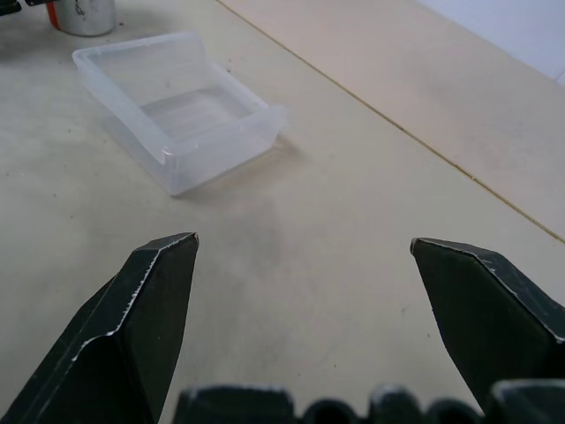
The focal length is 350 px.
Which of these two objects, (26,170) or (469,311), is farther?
(26,170)

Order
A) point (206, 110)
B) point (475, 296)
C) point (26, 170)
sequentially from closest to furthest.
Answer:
point (475, 296), point (26, 170), point (206, 110)

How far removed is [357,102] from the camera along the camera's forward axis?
0.34m

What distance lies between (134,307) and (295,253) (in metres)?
0.15

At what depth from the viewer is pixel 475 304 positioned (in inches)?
2.91

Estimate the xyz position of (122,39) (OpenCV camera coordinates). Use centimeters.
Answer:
(-14.0, -15.6, 31.1)

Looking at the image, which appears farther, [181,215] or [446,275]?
[181,215]

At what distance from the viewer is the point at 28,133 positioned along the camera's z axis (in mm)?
215

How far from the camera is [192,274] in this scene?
0.321 ft

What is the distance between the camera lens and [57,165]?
0.21m

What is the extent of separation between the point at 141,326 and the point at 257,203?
0.17 metres

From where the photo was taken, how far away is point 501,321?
0.07m

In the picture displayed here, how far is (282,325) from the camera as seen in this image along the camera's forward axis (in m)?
0.18

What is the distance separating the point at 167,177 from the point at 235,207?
0.04 meters

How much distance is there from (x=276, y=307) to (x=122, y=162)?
0.435 feet

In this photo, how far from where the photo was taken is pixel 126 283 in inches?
2.62

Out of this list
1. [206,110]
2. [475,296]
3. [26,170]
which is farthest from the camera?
[206,110]

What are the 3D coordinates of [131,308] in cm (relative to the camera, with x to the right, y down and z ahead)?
(-2.6, 1.7, 6.2)

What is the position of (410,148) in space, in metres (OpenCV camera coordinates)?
(0.122, -0.058, 0.317)

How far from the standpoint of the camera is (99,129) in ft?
0.77

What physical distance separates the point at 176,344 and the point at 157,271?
0.070 ft

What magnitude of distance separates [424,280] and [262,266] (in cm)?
11.3

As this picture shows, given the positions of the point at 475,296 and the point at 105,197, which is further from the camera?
the point at 105,197
